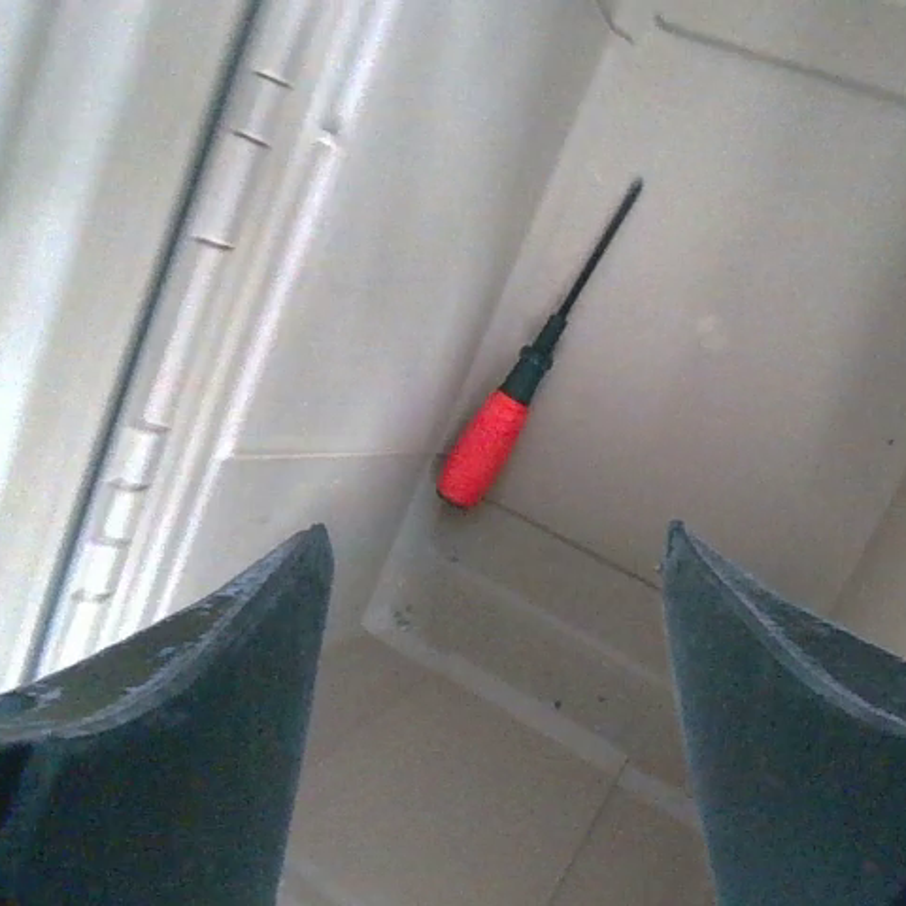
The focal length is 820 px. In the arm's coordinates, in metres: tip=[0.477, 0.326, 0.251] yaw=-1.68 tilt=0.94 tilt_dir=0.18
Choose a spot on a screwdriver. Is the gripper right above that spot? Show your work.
Screwdriver: pixel (487, 438)
Going straight down, the gripper lands at: (682, 489)
Gap right in the image ~ -0.085 m
Gap up in the image ~ 0.022 m
Image right, in the arm's axes = (cos(yaw), sin(yaw)) = (cos(-1.68), sin(-1.68)) = (-0.109, -0.994)
Image up, in the arm's axes = (-sin(yaw), cos(yaw)) = (0.994, -0.109)
Move = gap right * image right + gap up * image up = -0.085 * (-0.109, -0.994) + 0.022 * (0.994, -0.109) = (0.031, 0.082) m
Goal = tip + move = (0.477, 0.326) + (0.031, 0.082) = (0.508, 0.408) m
Distance to move = sqrt(0.031**2 + 0.082**2) = 0.088 m
Lined up (within 0.02 m)? 0.088 >= 0.02, so no
